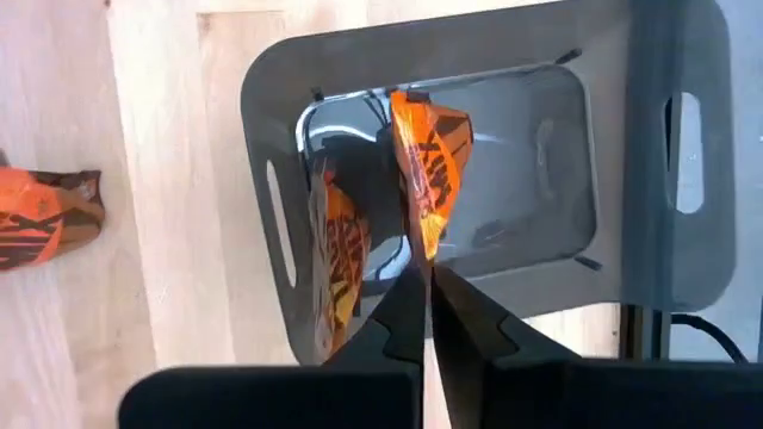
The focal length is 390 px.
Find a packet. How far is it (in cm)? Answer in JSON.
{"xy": [51, 204], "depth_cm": 17.9}
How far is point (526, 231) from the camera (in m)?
0.242
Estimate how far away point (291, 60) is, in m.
0.139
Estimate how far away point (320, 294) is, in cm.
14.3
